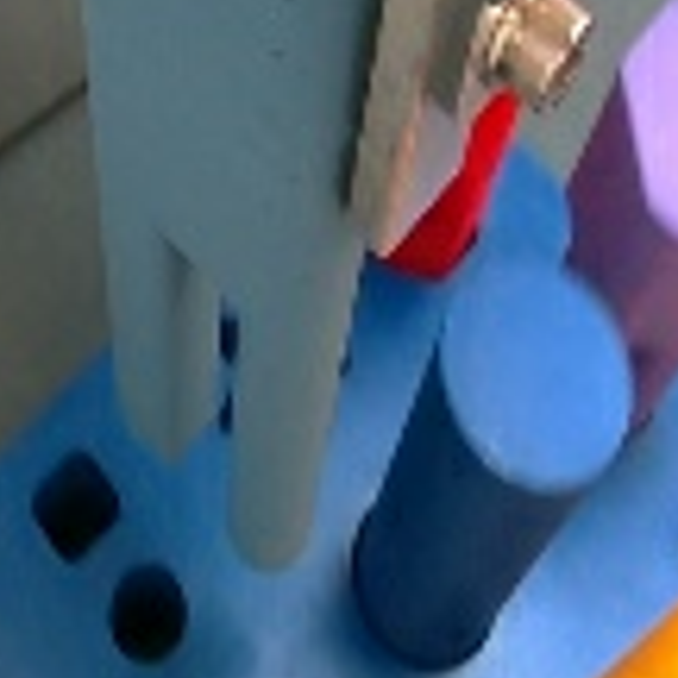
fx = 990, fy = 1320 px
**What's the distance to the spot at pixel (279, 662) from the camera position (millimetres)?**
285 mm or so.

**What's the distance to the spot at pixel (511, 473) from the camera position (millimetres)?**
206 mm or so.

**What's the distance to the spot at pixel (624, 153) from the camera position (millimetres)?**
249 mm or so.

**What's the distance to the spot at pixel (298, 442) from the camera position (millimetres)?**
193 mm or so.

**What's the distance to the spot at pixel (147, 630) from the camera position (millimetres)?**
330 mm or so.

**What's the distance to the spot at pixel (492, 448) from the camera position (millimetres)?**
207 mm or so.

